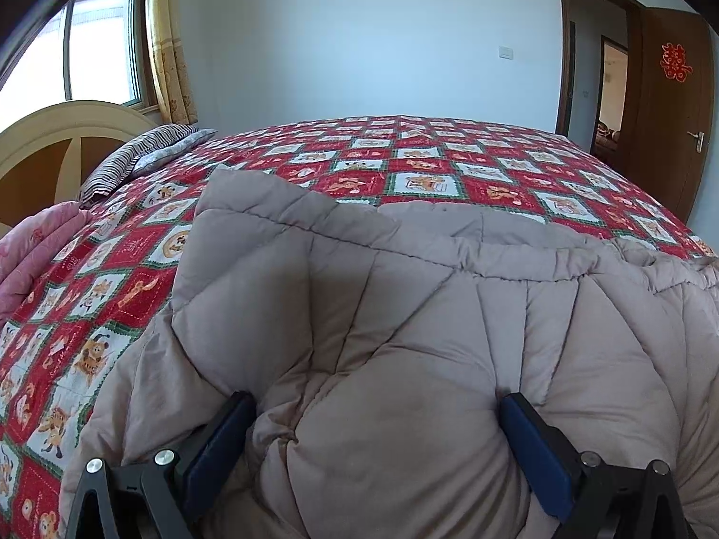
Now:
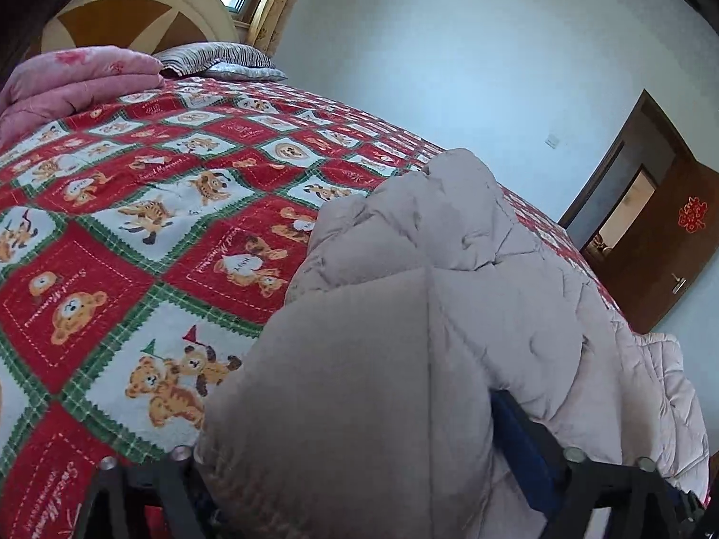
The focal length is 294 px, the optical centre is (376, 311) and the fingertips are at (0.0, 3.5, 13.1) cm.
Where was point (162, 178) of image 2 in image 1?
[64, 366]
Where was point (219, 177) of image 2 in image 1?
[99, 339]
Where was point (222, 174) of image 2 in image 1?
[101, 334]
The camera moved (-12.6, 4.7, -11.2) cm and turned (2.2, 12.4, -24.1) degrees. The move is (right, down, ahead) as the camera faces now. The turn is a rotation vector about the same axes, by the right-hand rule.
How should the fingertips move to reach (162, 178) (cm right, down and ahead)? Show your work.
In image 1: (64, 366)
Lens distortion: too large to triangulate
Depth by eye: about 19.2 cm
Right of the camera: about -19.3 cm
Down from the camera: about -12.0 cm
Offset = (right, down, depth) - fingertips = (-19.3, -12.0, 19.2) - (0.0, 3.5, 13.1) = (-19.3, -15.5, 6.1) cm
Would the fingertips close on that exact spot? no
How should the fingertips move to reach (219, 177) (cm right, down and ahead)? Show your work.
In image 1: (99, 339)
Lens distortion: too large to triangulate
Depth by eye: about 23.3 cm
Right of the camera: about -15.1 cm
Down from the camera: about -12.9 cm
Offset = (right, down, depth) - fingertips = (-15.1, -12.9, 23.3) - (0.0, 3.5, 13.1) = (-15.1, -16.4, 10.2) cm
Would the fingertips close on that exact spot? no
